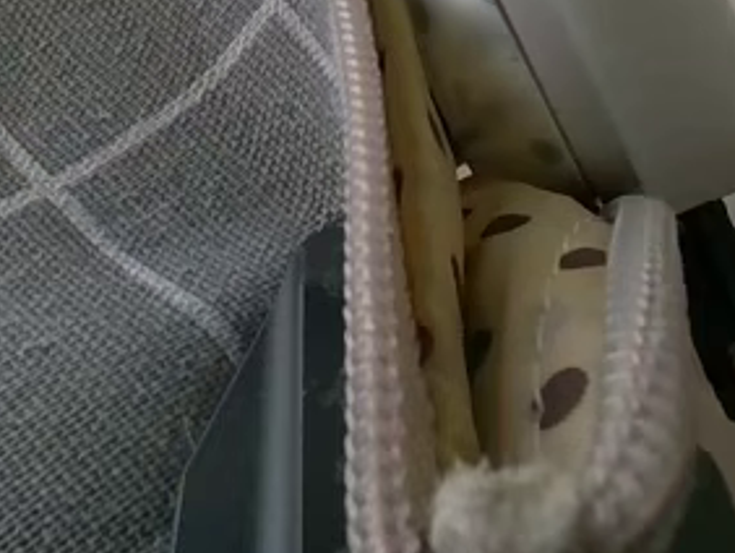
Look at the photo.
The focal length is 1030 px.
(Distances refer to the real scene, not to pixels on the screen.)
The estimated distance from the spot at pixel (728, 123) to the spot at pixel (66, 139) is 6.8cm.
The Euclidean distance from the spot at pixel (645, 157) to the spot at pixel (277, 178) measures 3.7cm.
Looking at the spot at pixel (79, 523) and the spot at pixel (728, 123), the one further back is the spot at pixel (728, 123).
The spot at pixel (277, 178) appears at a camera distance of 10.1cm.
